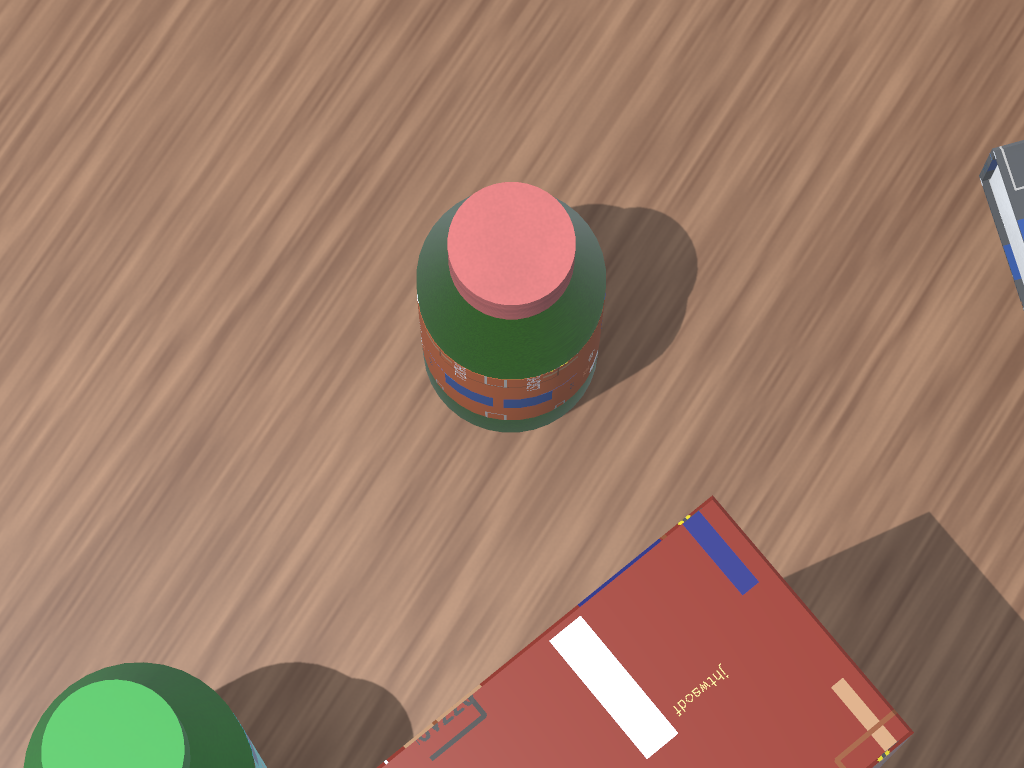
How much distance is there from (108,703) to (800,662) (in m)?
0.146

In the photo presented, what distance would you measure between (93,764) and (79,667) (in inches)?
6.09

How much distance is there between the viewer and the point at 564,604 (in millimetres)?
820

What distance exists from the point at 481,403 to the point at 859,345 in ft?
0.347

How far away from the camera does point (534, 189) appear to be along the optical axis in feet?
2.440

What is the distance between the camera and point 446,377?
2.622ft

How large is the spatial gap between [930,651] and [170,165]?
0.238 m

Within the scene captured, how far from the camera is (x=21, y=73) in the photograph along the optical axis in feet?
2.802

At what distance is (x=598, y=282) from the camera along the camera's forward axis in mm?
766

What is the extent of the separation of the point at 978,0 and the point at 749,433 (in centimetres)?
13.6

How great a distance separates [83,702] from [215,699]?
4.9 centimetres

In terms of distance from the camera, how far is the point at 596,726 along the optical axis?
0.639 meters

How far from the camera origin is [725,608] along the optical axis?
645 millimetres

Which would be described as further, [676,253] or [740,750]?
[676,253]

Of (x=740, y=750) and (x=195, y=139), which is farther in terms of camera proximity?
(x=195, y=139)

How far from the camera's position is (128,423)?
831 millimetres

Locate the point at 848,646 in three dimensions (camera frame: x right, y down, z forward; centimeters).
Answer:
(8.7, 6.8, 81.8)

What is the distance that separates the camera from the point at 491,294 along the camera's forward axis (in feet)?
2.420

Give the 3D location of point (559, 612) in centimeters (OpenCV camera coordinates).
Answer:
(1.2, 5.9, 82.0)

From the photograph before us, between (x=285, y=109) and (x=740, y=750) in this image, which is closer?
(x=740, y=750)

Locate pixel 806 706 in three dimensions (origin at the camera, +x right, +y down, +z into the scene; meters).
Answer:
(0.059, 0.065, 0.640)
